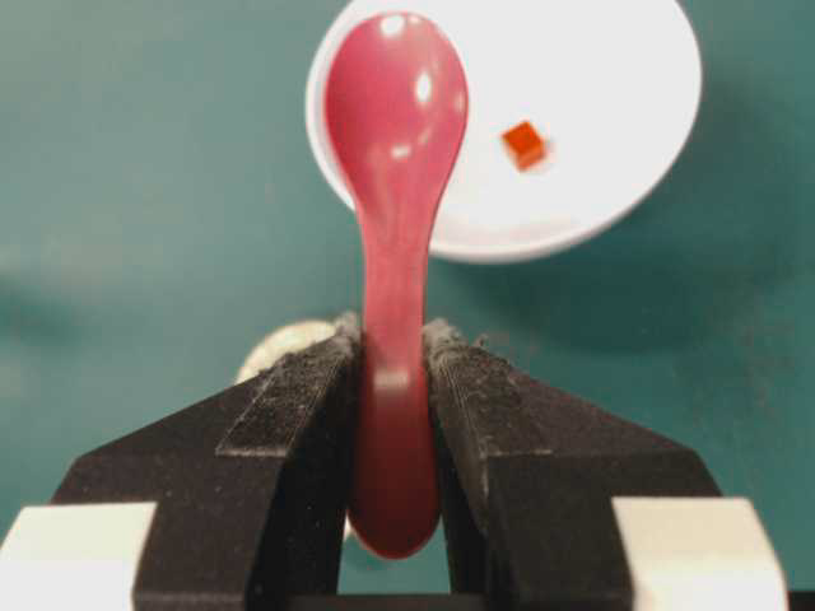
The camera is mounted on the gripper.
Distance between the pink-red spoon at (392, 153) and the white bowl at (611, 167) please
Reply in plain English. It comes to 8.3 inches.
The tiny red block: how wide? Reply in plain English. Approximately 0.7 inches.
Out of the white bowl and the pink-red spoon, which one is the farther away? Reply in plain English. The white bowl is farther.
